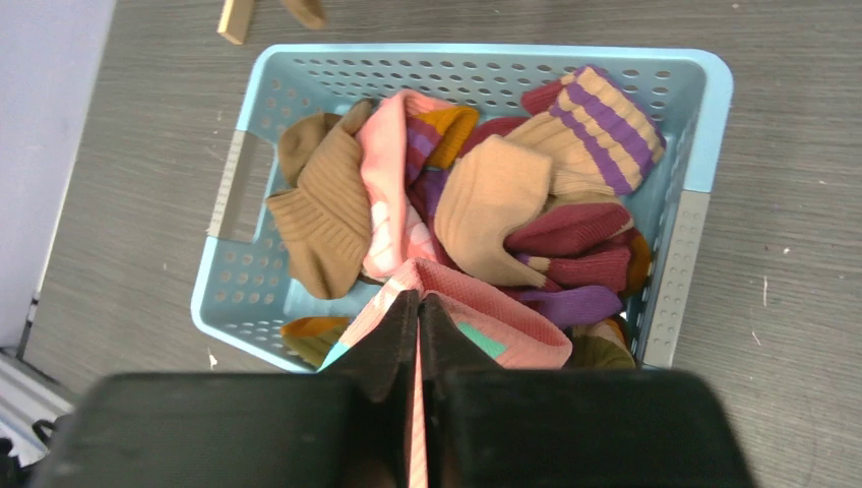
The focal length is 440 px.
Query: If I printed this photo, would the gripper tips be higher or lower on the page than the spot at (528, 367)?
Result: higher
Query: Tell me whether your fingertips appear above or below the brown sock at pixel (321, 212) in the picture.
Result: below
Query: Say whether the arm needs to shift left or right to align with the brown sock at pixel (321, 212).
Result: left
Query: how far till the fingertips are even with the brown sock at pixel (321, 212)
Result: 13.8 cm
